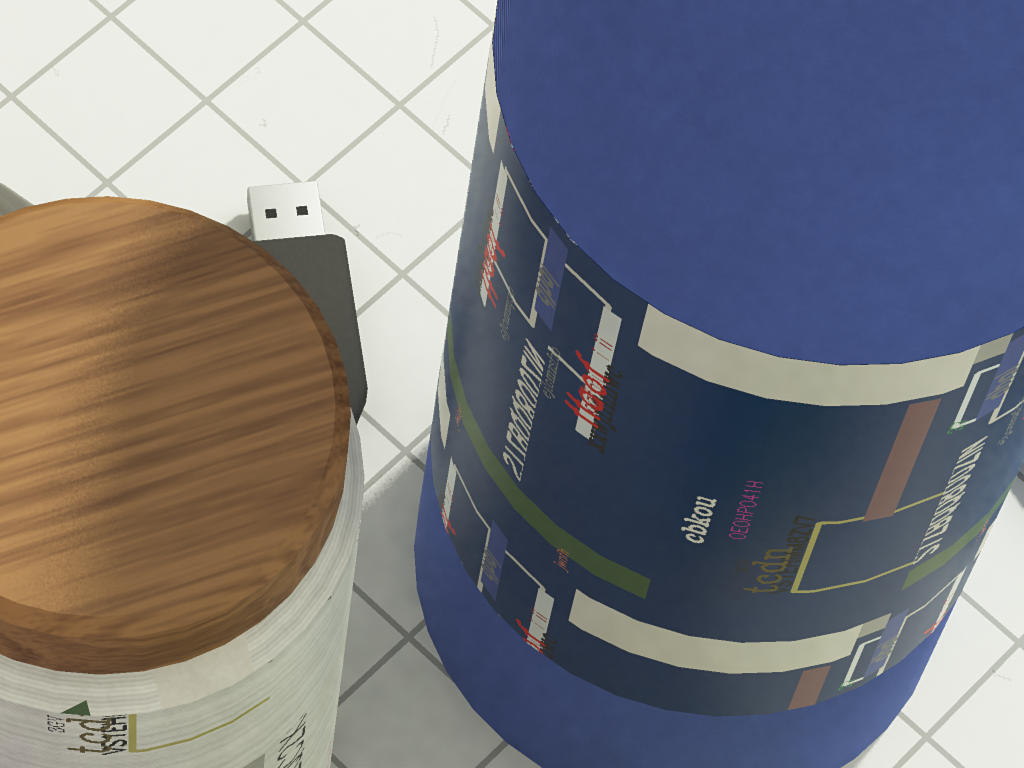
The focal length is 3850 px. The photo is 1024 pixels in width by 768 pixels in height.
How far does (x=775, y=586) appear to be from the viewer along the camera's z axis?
0.537 meters

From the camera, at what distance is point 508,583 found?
57.2cm

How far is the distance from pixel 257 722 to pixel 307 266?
0.525 ft

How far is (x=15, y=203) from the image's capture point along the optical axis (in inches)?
23.32

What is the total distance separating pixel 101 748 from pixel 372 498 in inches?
6.17

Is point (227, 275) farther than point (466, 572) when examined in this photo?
No

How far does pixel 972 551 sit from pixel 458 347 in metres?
0.083

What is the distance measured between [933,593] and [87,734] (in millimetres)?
144

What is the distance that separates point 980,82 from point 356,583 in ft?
0.761

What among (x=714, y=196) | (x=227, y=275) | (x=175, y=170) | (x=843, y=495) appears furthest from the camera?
(x=175, y=170)

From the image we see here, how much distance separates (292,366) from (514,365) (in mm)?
54

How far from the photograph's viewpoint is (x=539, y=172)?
0.480 meters

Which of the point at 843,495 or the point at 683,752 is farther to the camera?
the point at 683,752

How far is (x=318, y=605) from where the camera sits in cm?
48.3

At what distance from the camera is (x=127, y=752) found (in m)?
0.485

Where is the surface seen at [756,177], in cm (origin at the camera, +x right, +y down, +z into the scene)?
(2.8, -2.4, 44.3)

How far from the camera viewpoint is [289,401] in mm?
473

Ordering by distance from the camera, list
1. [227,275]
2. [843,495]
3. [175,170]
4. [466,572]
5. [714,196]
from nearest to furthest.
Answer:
[714,196]
[227,275]
[843,495]
[466,572]
[175,170]

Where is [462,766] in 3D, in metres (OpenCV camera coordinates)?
(-0.008, 0.061, 0.615)

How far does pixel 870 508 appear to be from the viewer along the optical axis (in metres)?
0.517

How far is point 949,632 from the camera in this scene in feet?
2.076

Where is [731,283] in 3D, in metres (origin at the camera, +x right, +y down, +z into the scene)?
(0.027, -0.012, 0.465)

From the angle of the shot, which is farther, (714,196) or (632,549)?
(632,549)
